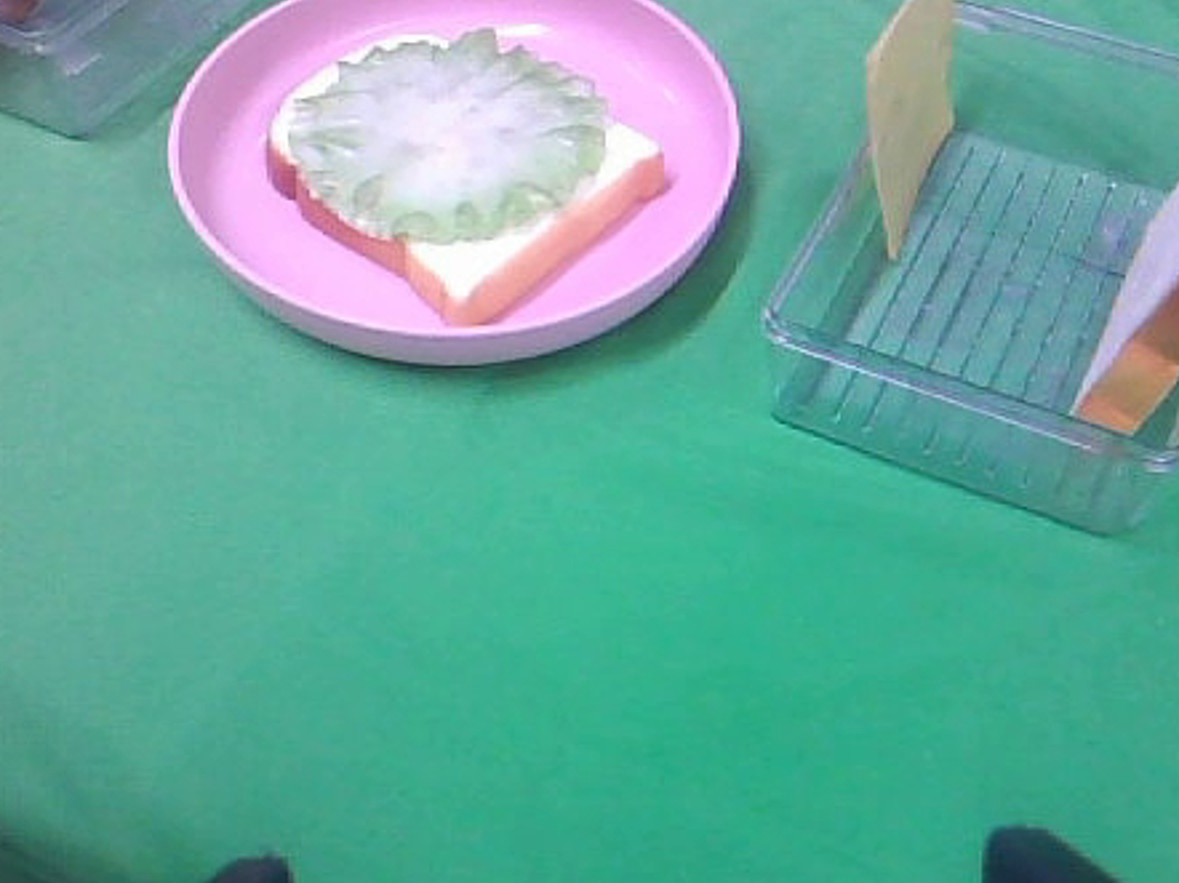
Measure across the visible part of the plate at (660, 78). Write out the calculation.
Physical size ~ 19.7 cm
Edges: (172, 181), (732, 181)
Apparent size = 732 - 172 = 560 px
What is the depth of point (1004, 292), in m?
0.486
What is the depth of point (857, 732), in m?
0.386
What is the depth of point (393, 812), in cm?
37.1
